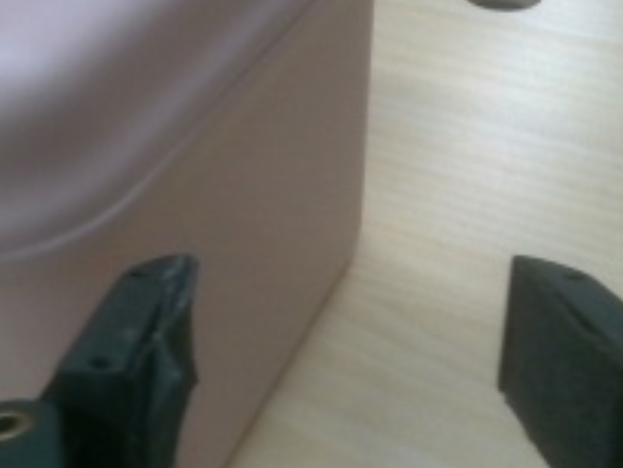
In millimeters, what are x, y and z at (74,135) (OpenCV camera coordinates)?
(-39, -16, 107)

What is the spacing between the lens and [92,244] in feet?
0.354

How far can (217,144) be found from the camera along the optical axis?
0.481 feet

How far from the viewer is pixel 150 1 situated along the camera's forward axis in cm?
11.8

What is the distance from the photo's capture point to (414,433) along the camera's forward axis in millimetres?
213

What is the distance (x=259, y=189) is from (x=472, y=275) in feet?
0.383

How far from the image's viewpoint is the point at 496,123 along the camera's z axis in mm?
327

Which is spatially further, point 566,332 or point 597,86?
point 597,86

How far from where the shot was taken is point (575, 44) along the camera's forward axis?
14.67 inches

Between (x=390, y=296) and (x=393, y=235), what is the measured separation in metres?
0.032

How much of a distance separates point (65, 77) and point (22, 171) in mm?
17

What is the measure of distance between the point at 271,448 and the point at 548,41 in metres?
0.283

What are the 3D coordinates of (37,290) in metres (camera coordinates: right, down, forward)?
(-0.045, 0.009, 0.106)

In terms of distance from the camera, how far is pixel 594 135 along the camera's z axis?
0.316 metres

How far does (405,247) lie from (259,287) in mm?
95

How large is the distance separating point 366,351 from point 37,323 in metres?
0.140

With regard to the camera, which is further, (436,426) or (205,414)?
(436,426)

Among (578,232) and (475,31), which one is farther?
(475,31)

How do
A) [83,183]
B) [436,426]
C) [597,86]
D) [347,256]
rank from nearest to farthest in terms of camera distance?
[83,183], [436,426], [347,256], [597,86]

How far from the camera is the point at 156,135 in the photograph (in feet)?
0.399

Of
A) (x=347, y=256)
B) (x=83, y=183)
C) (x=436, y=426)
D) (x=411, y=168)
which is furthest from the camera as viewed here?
(x=411, y=168)

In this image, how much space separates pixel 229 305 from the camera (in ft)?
0.587

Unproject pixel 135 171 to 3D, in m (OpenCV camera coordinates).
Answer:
(-0.032, -0.011, 0.118)
